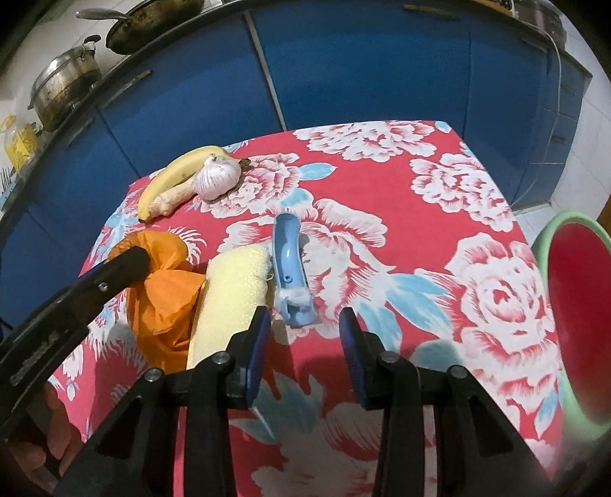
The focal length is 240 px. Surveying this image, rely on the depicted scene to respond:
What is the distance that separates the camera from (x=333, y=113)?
42.7cm

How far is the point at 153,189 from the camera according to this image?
24.7 centimetres

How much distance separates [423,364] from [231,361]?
0.10 m

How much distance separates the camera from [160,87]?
0.32 metres

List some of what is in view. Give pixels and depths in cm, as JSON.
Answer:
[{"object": "yellow foam sleeve", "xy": [229, 294], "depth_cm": 13.5}, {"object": "bag", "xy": [168, 298], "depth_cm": 11.9}]

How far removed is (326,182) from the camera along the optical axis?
21.2 centimetres

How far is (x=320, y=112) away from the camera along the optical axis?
1.391ft

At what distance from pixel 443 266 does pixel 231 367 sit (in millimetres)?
138

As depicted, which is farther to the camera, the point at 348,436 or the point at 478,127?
the point at 478,127

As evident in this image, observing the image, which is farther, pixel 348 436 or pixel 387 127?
pixel 387 127

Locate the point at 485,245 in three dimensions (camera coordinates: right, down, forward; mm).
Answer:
(134, -6, 135)

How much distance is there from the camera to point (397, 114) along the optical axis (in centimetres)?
42.9

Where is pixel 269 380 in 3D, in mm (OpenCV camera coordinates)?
(-20, 72, 120)

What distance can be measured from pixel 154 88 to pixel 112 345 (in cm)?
46.7

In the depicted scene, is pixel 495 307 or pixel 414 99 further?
pixel 414 99

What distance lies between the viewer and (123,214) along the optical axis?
302 millimetres

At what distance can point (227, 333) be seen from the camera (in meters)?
0.12

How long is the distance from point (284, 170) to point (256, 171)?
0.120 ft
